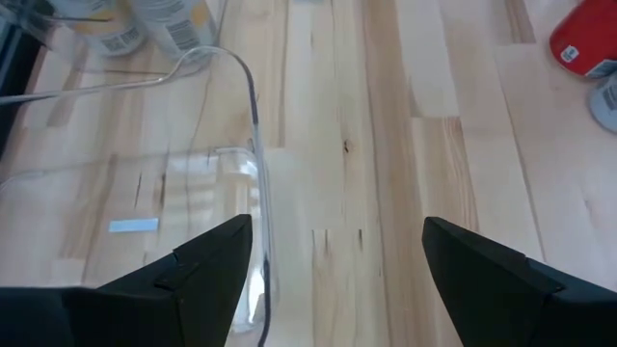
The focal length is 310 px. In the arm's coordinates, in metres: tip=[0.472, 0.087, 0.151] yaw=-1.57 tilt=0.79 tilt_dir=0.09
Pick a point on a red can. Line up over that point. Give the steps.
Red can: at (583, 38)
Going straight down, the gripper lands at: (341, 279)
Offset right in the image ≈ 0.209 m
Offset up in the image ≈ 0.186 m
Image right, in the arm's axes = (cos(yaw), sin(yaw)) = (cos(-1.57), sin(-1.57)) = (0.001, -1.000)
Image up, in the arm's axes = (-sin(yaw), cos(yaw)) = (1.000, 0.001)
Move = offset right × image right + offset up × image up = 0.209 × (0.001, -1.000) + 0.186 × (1.000, 0.001) = (0.186, -0.209) m
Target = tip + move = (0.472, 0.087) + (0.186, -0.209) = (0.658, -0.122) m
Distance to move = √(0.186² + (-0.209)²) = 0.280 m
Lined up to begin with (within 0.02 m)? 0.280 ≥ 0.02, so no
